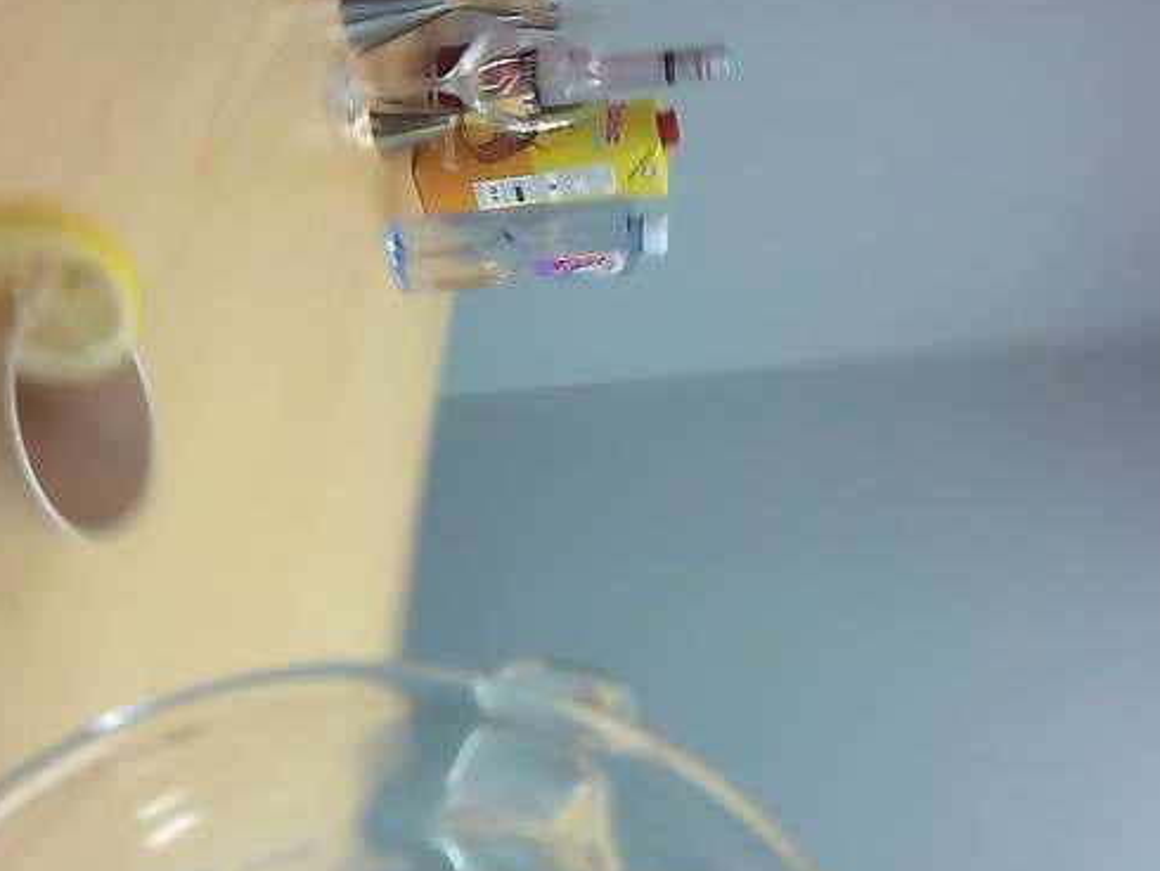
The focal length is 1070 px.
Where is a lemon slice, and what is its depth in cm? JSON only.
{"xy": [39, 275], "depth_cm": 31.1}
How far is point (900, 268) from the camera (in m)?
2.269
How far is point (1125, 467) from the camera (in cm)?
211.3
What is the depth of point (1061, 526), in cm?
204.3
